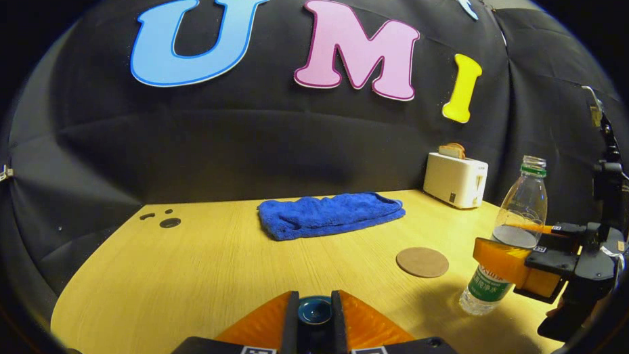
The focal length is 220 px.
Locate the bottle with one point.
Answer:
(521, 208)

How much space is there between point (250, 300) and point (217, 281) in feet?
0.22

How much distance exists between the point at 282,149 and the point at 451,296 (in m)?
0.51

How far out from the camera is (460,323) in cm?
16.2

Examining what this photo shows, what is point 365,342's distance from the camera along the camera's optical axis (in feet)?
0.22

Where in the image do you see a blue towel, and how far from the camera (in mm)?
(329, 212), 487 mm

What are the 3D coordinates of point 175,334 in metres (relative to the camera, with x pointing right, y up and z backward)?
(-0.162, -0.203, -0.141)

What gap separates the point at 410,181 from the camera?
72.8 centimetres

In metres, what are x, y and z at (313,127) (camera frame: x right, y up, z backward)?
(-0.003, 0.143, -0.532)

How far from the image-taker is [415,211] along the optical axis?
1.836ft

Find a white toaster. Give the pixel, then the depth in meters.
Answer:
(456,179), 0.581 meters

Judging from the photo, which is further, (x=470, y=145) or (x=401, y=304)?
(x=470, y=145)

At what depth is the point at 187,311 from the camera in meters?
0.19

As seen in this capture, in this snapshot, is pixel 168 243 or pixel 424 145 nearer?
pixel 168 243

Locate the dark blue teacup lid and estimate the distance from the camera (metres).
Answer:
(314,311), 0.109 metres

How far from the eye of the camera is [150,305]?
0.570ft

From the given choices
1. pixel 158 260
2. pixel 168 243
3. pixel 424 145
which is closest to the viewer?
pixel 158 260

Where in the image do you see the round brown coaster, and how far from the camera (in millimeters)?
(422, 262), 316 millimeters

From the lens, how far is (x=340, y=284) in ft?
0.89

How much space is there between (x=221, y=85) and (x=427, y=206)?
0.69m

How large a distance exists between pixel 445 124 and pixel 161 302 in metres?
0.92

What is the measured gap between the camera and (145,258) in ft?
0.91

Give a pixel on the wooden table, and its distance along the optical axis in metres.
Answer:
(182, 271), 0.265 metres
